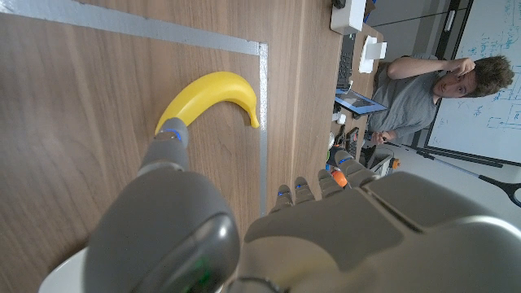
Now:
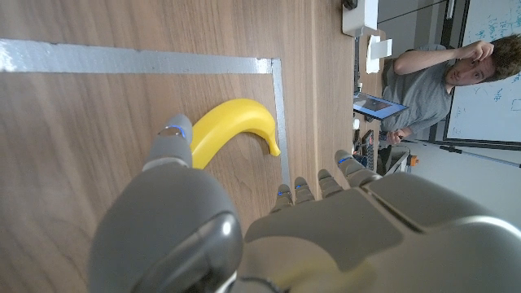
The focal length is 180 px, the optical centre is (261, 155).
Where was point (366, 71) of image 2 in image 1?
[359, 70]
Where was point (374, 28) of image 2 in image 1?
[358, 28]
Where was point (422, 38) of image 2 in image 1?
[420, 46]
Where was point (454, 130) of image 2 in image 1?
[435, 139]
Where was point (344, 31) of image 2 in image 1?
[332, 27]
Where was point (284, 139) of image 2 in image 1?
[265, 117]
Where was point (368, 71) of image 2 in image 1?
[360, 70]
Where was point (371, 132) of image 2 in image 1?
[356, 129]
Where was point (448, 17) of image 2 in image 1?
[447, 29]
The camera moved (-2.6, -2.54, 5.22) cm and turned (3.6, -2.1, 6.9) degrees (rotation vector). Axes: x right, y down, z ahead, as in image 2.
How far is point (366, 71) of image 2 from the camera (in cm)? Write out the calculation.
In image 1: (359, 70)
Lens distortion: small, but non-square pixels can throw off triangulation
Depth ≈ 87.5 cm
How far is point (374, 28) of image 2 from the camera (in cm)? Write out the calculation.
In image 1: (358, 28)
Lens distortion: small, but non-square pixels can throw off triangulation
Depth ≈ 37.6 cm
